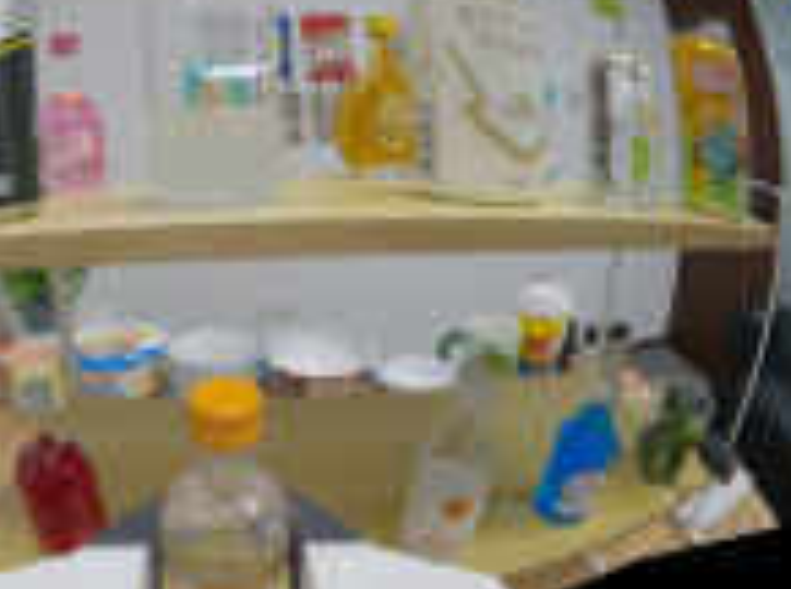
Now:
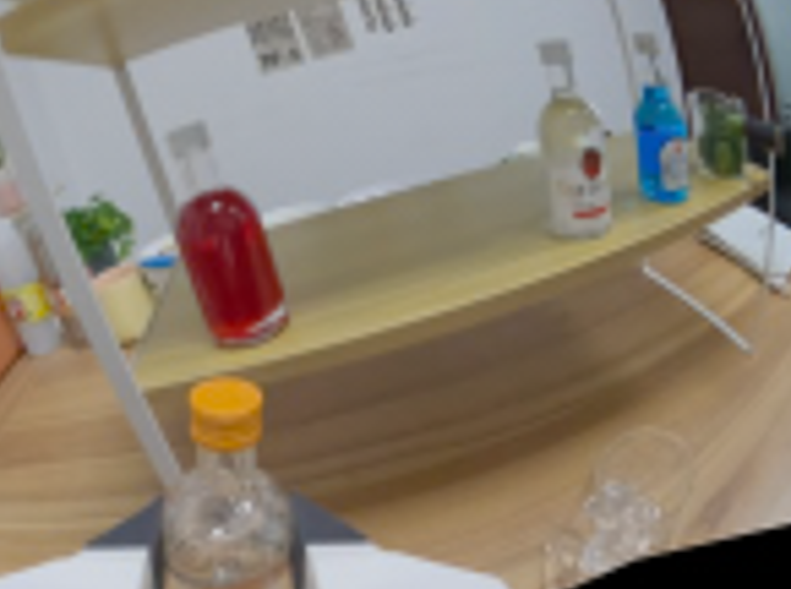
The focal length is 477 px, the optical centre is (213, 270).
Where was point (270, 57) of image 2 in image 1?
hidden
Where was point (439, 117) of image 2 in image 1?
hidden
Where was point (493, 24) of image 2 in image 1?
hidden
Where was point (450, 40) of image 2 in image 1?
hidden
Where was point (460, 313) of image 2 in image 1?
out of view
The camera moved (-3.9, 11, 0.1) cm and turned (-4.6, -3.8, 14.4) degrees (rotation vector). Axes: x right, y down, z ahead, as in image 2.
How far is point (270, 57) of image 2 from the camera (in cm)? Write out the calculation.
In image 1: hidden, so can't triangulate
Depth ≈ 181.4 cm
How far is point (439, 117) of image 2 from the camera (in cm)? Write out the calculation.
In image 1: hidden, so can't triangulate
Depth ≈ 183.0 cm
